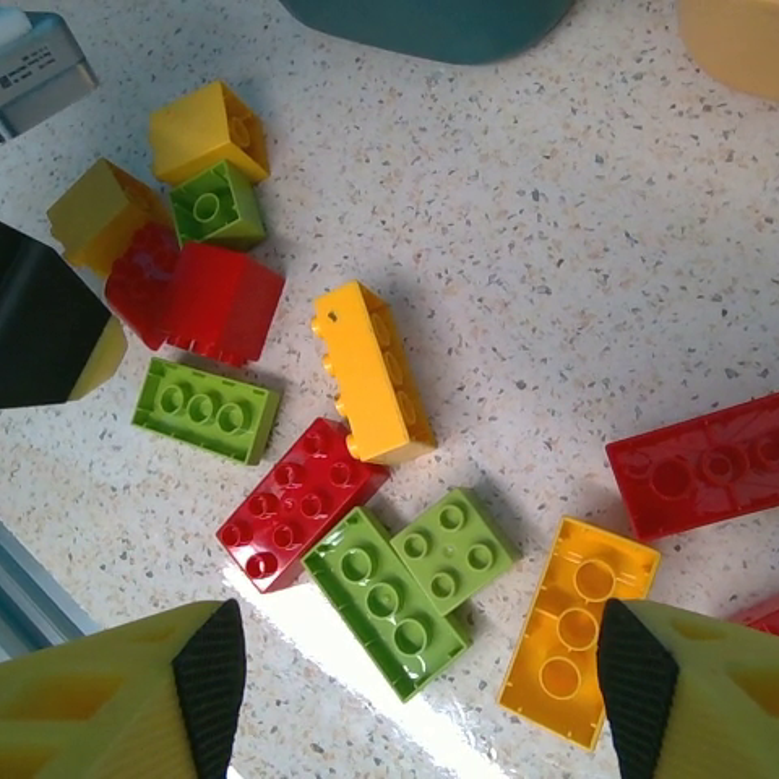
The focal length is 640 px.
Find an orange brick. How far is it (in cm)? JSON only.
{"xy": [580, 624], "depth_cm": 19.8}
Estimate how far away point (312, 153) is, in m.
0.283
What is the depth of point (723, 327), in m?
0.215
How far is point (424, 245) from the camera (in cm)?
25.8
